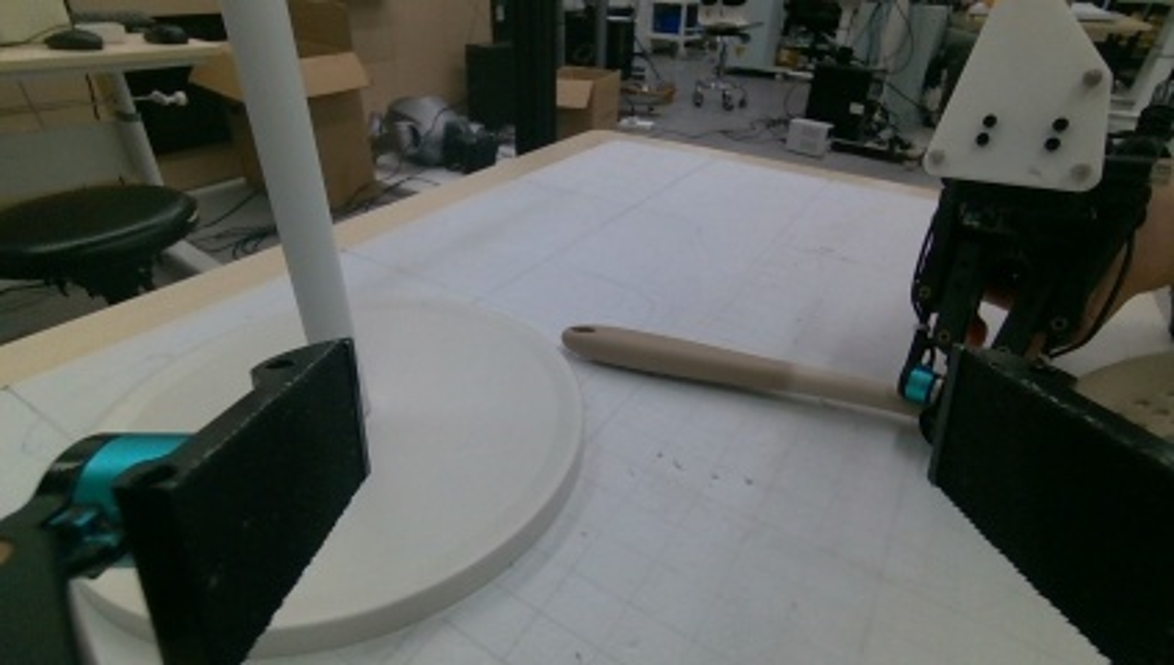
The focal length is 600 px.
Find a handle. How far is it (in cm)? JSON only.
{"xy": [671, 356], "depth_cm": 30.9}
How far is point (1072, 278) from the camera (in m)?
0.24
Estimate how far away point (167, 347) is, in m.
0.33
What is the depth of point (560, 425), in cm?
26.8
